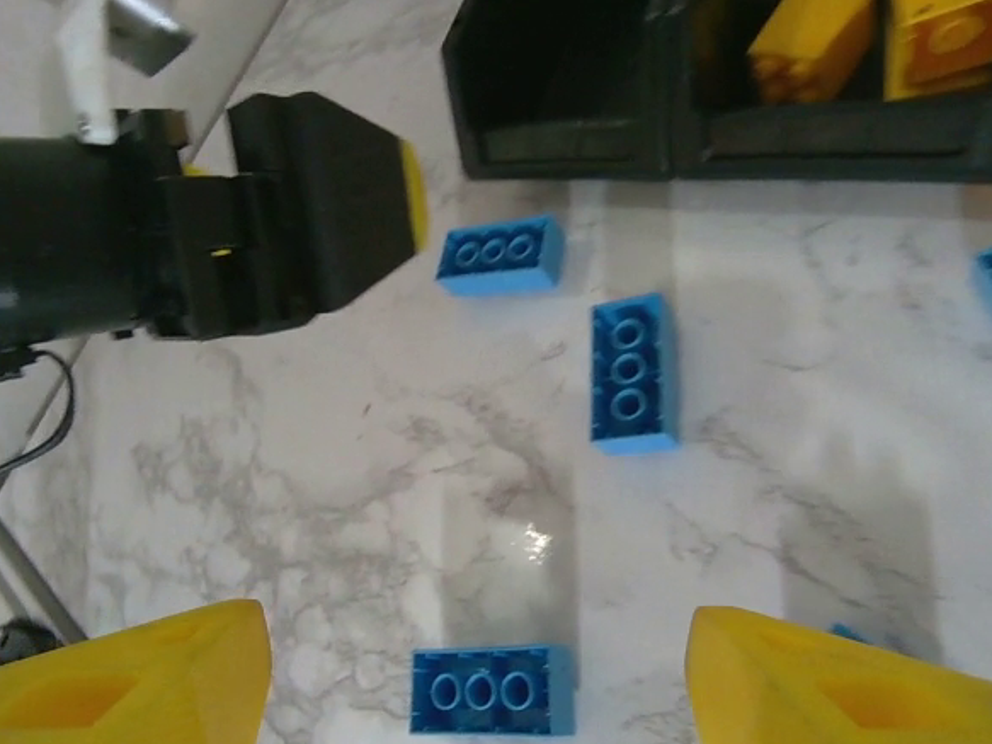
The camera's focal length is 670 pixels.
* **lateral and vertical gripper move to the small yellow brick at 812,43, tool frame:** right 13.6 centimeters / up 8.4 centimeters
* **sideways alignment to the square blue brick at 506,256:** right 1.3 centimeters
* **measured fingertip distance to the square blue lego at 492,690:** 17.9 centimeters
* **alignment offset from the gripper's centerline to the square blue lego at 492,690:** right 0.5 centimeters / down 14.0 centimeters
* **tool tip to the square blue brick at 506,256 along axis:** 26.7 centimeters
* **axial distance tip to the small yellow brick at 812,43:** 23.8 centimeters
